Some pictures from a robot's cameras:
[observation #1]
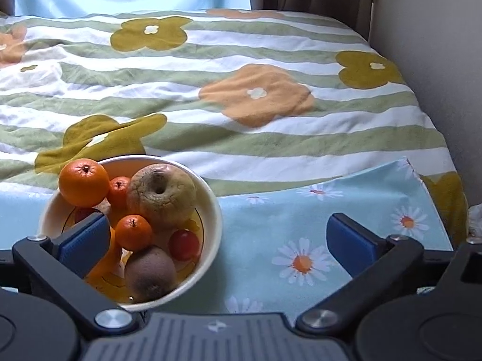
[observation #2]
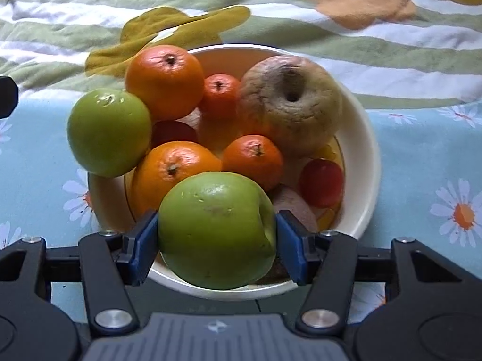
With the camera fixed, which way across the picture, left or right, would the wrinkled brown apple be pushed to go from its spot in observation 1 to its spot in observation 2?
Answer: Right.
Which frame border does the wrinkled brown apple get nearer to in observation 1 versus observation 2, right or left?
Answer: Left.
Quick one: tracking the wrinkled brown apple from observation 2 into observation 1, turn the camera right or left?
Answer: Left.
